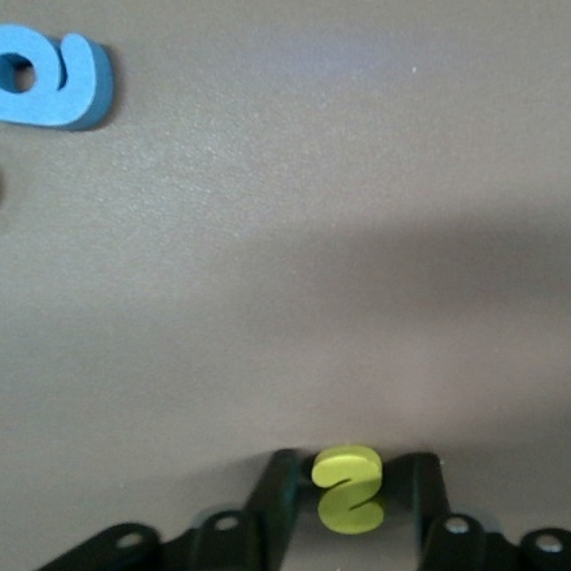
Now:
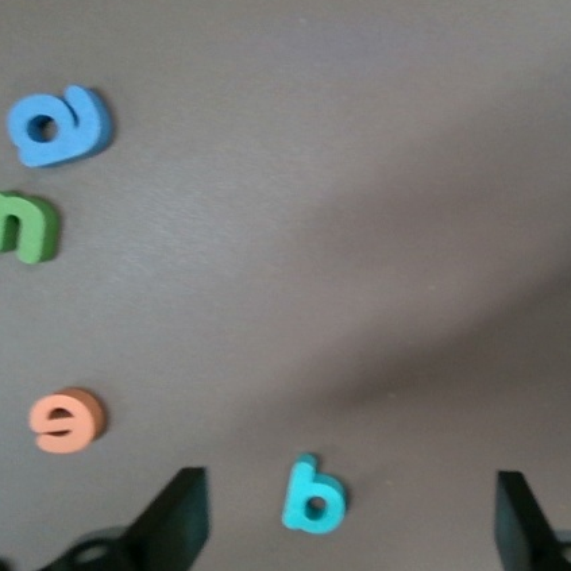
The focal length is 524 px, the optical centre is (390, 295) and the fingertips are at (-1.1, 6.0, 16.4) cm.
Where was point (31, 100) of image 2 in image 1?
[15, 31]
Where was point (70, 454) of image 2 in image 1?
out of view
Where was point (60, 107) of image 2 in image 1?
[48, 55]
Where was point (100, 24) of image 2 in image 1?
out of view
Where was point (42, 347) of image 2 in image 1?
out of view
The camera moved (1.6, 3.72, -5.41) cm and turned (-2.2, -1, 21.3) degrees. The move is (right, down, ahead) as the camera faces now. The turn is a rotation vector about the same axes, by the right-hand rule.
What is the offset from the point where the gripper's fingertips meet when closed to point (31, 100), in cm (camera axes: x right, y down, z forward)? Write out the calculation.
Match in image 1: (15, 31)
Lens distortion: small
Without the rotation = (15, 31) rotated by (2.2, 1, -21.3) degrees = (-50, 164)
Disparity in x = -50 - 31 = -81 px
Pixels from centre = -50 - 390 = -440 px
Depth = (focal length * move right - pixels from centre * move ahead) / disparity = (524 * 1.6 - (-440) * (-5.41)) / (-81) = (838.4 - 2380.4) / (-81) = -1542 / (-81) = 19.0 cm
Right of the camera ≈ -13.2 cm
Down from the camera ≈ -7.1 cm
From the fingertips = (right, down, depth) - fingertips = (-13.2, -7.1, 19.0) - (-1.1, 6.0, 16.4) = (-12.1, -13.1, 2.6) cm
Between the fingers? no
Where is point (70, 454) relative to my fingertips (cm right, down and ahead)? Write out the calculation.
Match in image 1: out of view, so can't triangulate
Estimated depth ≈ 22.3 cm
Right of the camera ≈ -13.8 cm
Down from the camera ≈ 6.9 cm
From the fingertips = (right, down, depth) - fingertips = (-13.8, 6.9, 22.3) - (-1.1, 6.0, 16.4) = (-12.7, 0.9, 5.9) cm
Between the fingers? no
